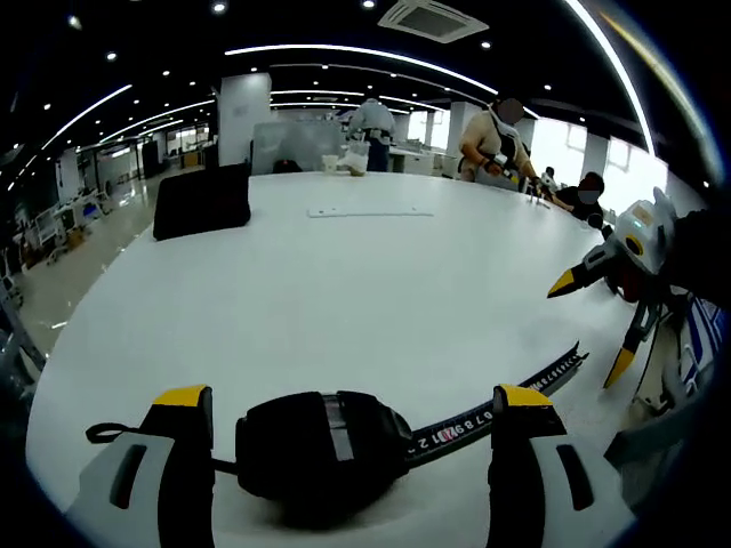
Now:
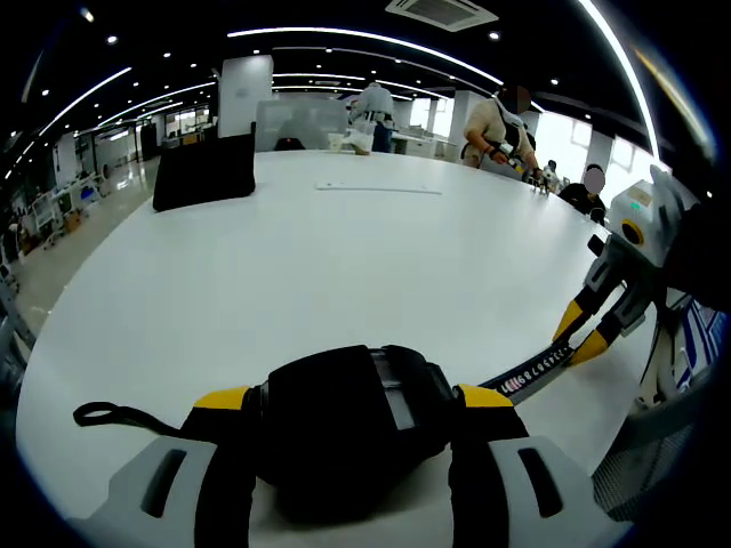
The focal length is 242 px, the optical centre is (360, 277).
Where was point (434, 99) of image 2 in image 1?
[431, 112]
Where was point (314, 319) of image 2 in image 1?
[301, 352]
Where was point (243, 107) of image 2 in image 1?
[243, 125]
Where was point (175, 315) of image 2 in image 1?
[177, 347]
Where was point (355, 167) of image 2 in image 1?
[349, 190]
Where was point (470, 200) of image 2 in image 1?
[462, 219]
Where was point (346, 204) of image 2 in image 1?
[337, 233]
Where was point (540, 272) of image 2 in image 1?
[530, 292]
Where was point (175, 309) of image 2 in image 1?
[177, 341]
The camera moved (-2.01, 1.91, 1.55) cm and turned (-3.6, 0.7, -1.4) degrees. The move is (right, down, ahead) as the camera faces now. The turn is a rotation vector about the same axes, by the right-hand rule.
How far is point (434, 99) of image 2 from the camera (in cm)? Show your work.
Same point in image 1: (431, 112)
Lens distortion: too large to triangulate
Depth ≈ 493.0 cm
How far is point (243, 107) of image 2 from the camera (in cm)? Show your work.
Same point in image 1: (243, 125)
Lens distortion: too large to triangulate
Depth ≈ 332.2 cm
